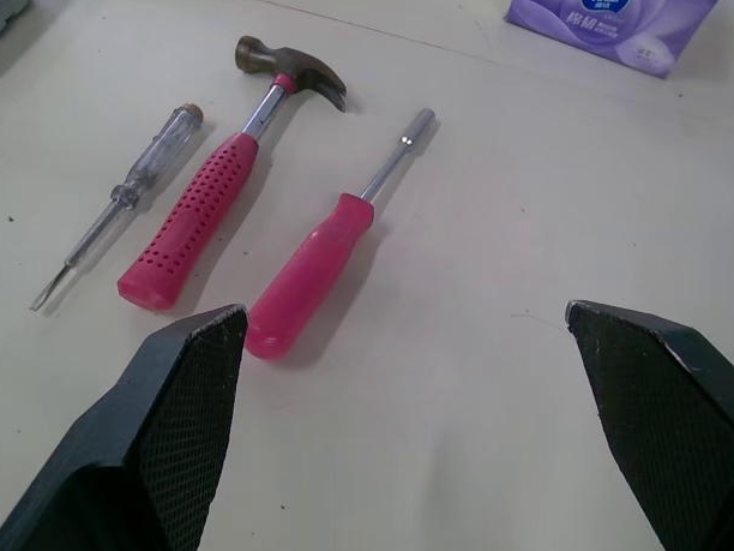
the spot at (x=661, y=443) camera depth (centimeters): 7.1
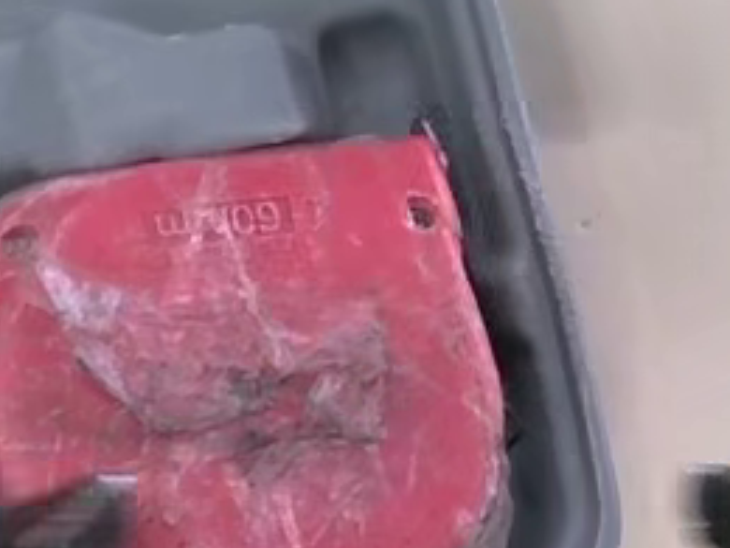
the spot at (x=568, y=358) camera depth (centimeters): 13.3
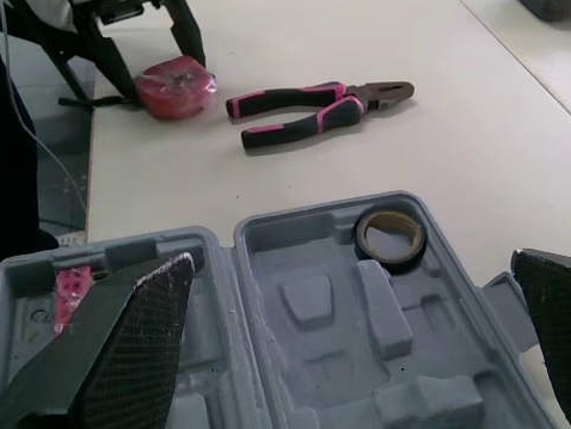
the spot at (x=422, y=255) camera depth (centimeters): 27.3
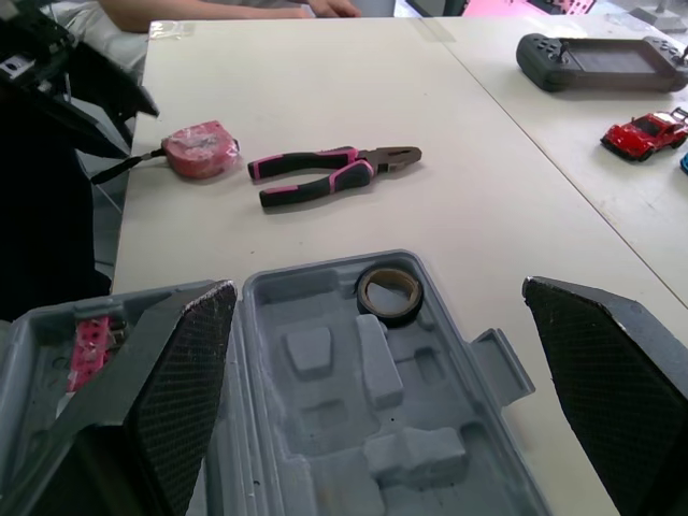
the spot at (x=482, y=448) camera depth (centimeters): 21.4
